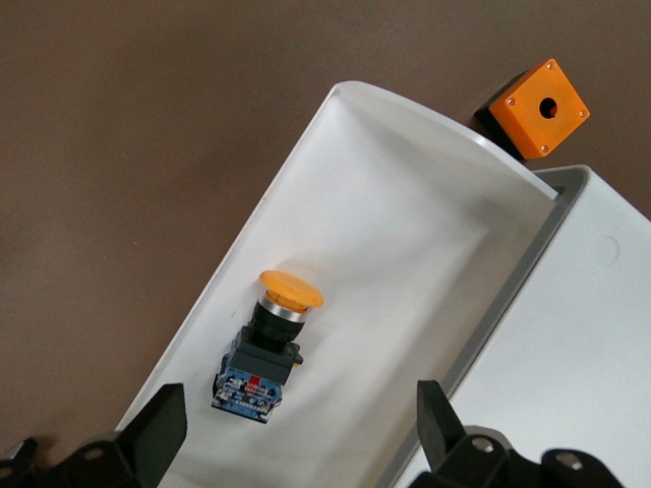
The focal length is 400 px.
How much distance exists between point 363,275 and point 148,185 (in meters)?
0.296

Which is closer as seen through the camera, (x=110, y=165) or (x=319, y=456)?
(x=319, y=456)

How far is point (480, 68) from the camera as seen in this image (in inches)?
18.36

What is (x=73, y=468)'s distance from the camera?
0.098 metres

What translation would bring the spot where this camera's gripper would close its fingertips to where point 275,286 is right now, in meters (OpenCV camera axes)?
(-0.017, -0.038, 0.048)

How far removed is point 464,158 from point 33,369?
497 millimetres

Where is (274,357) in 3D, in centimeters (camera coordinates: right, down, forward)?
(-2.9, 6.1, 21.5)

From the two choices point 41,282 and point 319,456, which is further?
point 41,282

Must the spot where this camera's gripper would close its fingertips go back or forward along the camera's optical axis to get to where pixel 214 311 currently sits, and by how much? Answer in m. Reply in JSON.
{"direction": "forward", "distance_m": 0.069}

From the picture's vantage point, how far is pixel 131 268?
17.19 inches

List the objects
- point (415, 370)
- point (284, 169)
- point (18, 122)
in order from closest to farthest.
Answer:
point (284, 169) < point (415, 370) < point (18, 122)

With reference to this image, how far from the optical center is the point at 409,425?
0.255 metres

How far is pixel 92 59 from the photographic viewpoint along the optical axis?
405 mm

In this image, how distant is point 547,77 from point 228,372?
0.431 meters

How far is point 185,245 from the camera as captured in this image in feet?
1.450

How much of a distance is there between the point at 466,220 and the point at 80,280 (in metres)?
0.406

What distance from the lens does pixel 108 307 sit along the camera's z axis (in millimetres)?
438

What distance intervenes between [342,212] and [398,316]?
0.077 meters

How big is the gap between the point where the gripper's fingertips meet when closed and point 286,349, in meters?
0.063

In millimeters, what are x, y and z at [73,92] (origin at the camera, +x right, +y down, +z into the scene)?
(-265, -160, 407)

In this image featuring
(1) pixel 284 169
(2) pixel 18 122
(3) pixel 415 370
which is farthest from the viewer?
(2) pixel 18 122

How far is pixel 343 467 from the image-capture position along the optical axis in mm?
262

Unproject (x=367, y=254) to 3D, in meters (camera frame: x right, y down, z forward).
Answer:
(0.025, 0.006, 0.246)

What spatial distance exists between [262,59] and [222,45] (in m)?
0.045

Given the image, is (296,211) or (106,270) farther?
(106,270)

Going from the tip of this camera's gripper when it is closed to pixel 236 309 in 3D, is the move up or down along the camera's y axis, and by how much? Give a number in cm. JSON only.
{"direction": "up", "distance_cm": 2.1}

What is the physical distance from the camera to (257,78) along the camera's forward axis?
43.2 cm
